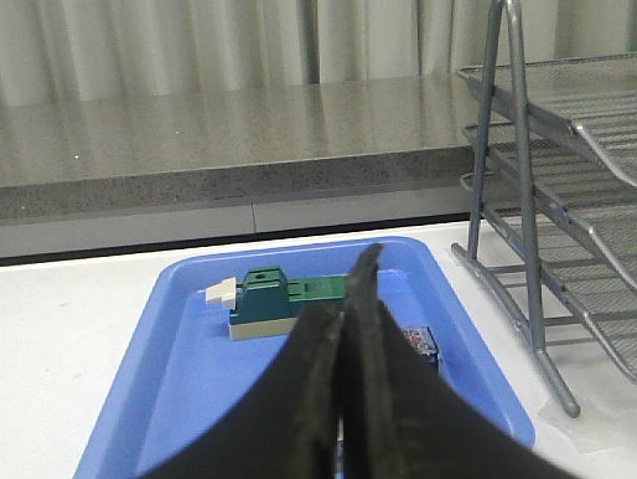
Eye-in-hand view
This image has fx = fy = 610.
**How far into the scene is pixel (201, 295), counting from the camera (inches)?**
I'd say 23.8 inches.

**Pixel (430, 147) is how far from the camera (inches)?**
Roughly 27.7 inches from the viewpoint.

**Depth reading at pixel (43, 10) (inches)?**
About 46.6 inches.

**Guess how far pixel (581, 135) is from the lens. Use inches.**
14.0 inches.

